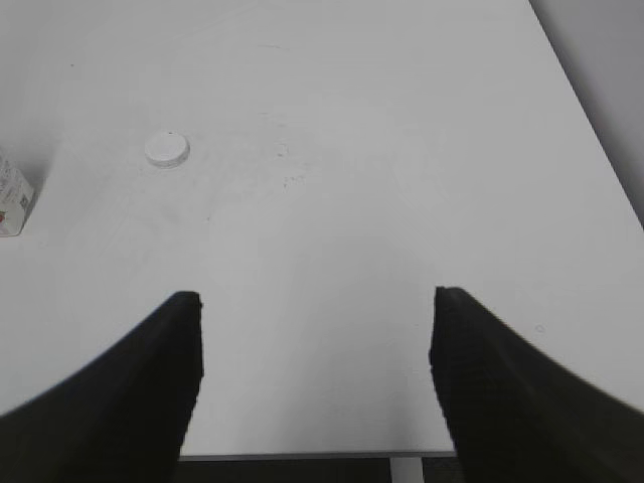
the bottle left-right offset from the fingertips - left 24 centimeters
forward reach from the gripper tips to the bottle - 28 centimeters
